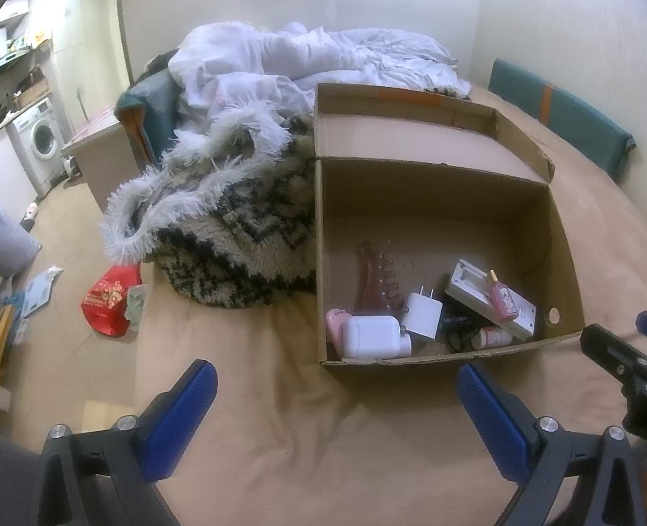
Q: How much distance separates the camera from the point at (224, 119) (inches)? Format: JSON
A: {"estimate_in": 11.9}
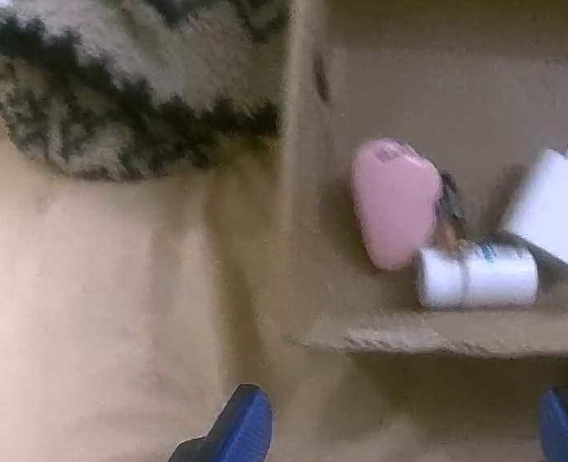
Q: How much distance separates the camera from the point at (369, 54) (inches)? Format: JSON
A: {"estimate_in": 8.9}
